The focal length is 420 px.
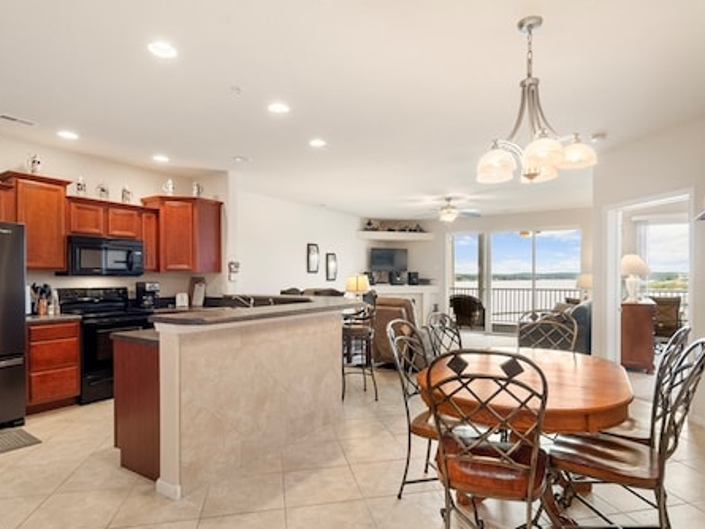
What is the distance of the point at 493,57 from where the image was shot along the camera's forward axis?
2.69m

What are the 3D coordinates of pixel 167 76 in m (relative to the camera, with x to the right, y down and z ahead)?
(-1.28, -1.29, 2.98)

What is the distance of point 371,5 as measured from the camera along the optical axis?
2.20 metres

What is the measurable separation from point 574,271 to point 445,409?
8.18m

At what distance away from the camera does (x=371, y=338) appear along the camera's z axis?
16.2 ft

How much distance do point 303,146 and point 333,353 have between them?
227 cm

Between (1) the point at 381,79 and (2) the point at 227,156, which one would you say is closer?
(1) the point at 381,79

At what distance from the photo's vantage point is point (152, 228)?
206 inches

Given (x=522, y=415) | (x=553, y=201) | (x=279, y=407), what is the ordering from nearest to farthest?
(x=522, y=415), (x=279, y=407), (x=553, y=201)

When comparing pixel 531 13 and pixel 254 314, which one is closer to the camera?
pixel 531 13

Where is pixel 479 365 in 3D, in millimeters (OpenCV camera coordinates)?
(727, 581, 2340)

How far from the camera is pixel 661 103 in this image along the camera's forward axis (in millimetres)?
3426

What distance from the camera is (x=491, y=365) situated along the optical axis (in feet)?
7.71

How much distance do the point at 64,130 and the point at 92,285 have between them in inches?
67.7

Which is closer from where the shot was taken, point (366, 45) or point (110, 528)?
point (110, 528)

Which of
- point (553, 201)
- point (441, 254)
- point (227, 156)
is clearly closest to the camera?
point (227, 156)

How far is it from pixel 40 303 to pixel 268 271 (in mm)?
3239

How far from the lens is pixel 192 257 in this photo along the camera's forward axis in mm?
5275

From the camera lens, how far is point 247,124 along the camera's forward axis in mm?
3867

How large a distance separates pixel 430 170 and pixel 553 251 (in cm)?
493

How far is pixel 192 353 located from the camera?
7.94 ft

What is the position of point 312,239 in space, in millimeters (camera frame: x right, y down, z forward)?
(-759, -449, 8176)

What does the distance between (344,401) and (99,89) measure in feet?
11.2
